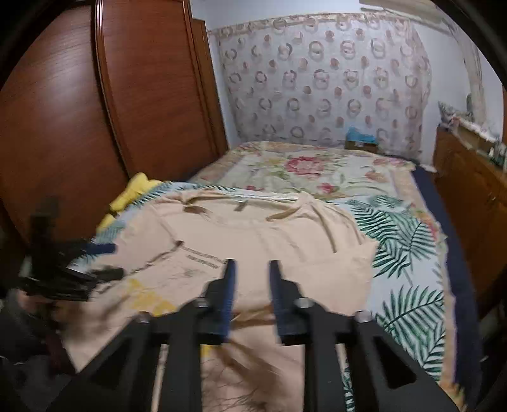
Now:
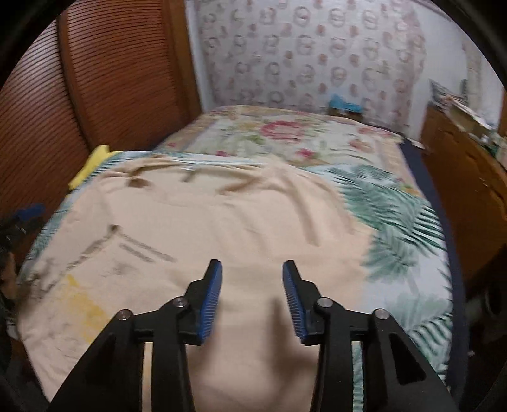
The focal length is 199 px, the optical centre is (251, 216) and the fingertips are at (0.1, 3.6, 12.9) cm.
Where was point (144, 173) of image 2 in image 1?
[199, 202]
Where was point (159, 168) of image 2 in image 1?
[212, 198]
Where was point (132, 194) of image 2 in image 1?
[191, 218]
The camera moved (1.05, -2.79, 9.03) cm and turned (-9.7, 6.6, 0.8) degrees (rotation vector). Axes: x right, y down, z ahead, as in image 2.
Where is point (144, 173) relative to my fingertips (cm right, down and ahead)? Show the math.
In image 1: (199, 202)
Lens distortion: too large to triangulate
Depth: about 28.1 cm
Right of the camera: about -17.3 cm
Down from the camera: about -6.9 cm
Offset = (right, down, depth) - fingertips = (-17.3, -6.9, 28.1) - (0.1, 3.6, 12.9) = (-17.4, -10.5, 15.2) cm
Between the fingers? no
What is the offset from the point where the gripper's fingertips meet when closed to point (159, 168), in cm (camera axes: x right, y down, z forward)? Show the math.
In image 1: (212, 198)
Lens distortion: too large to triangulate
Depth: about 28.5 cm
Right of the camera: about -14.7 cm
Down from the camera: about -7.7 cm
Offset = (right, down, depth) - fingertips = (-14.7, -7.7, 28.5) - (0.1, 3.6, 12.9) = (-14.8, -11.3, 15.6) cm
Between the fingers? no
